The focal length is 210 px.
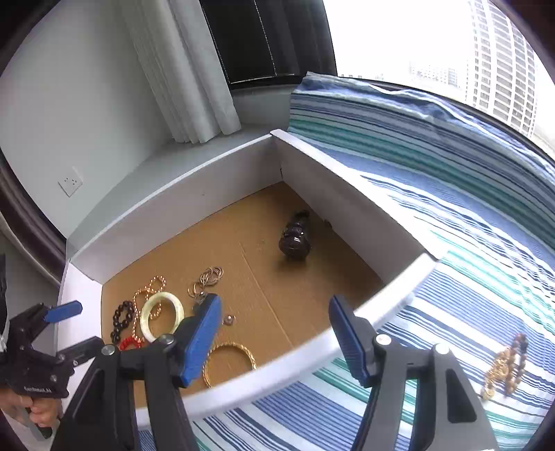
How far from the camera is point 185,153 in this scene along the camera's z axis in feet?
2.080

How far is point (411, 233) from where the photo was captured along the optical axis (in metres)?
0.154

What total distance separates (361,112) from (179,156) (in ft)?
1.883

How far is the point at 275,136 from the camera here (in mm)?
316

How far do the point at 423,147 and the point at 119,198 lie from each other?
87.4 centimetres

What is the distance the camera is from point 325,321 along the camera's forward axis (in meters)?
0.224

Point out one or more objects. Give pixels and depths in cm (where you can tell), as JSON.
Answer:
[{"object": "blue-green striped bedding", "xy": [451, 194], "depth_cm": 28.7}, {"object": "wall socket", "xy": [70, 181]}]

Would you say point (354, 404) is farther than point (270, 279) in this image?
No

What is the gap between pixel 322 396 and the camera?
0.568 ft

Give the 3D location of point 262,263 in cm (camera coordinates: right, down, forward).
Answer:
(-1.7, 3.3, 29.2)

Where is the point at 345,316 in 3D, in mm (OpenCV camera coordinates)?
(33, 36, 91)

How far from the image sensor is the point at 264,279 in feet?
0.902

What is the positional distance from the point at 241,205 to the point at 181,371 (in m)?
0.333

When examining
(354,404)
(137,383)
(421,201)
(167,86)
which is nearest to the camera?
(354,404)

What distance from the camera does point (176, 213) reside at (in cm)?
34.1

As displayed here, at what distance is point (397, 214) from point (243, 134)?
574 millimetres

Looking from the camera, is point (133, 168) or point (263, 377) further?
point (133, 168)

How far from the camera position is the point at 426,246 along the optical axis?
143 millimetres
